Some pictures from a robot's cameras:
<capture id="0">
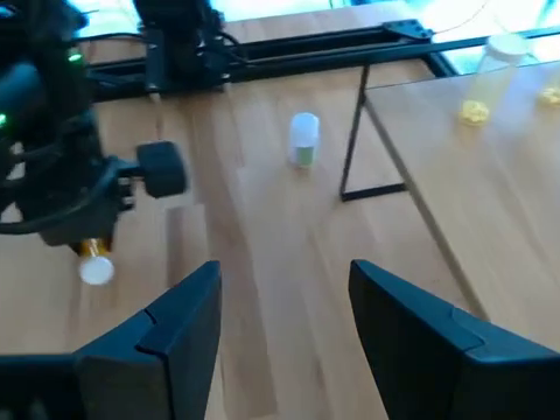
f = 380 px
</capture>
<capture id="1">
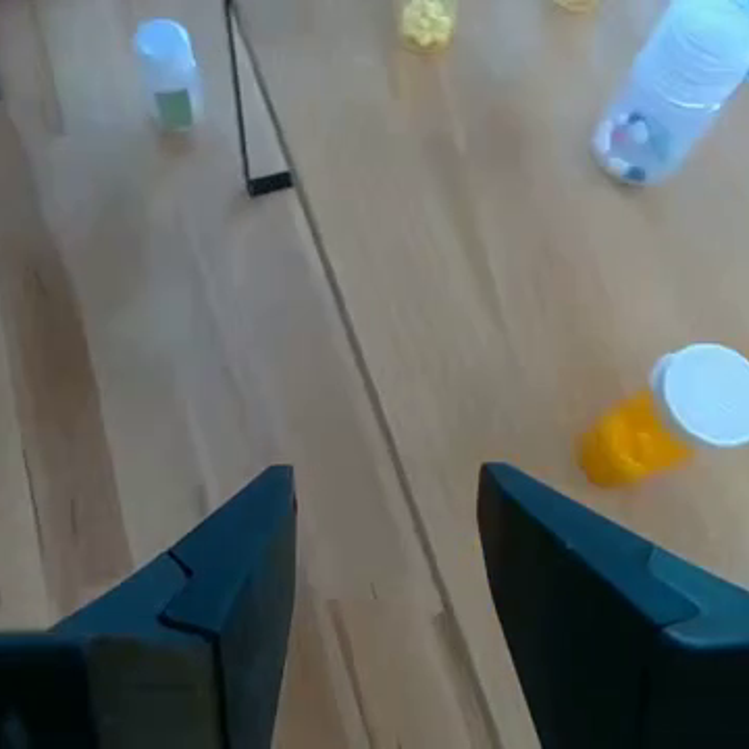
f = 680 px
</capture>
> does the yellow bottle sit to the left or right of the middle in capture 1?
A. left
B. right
B
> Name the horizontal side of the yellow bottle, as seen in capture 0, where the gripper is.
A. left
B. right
B
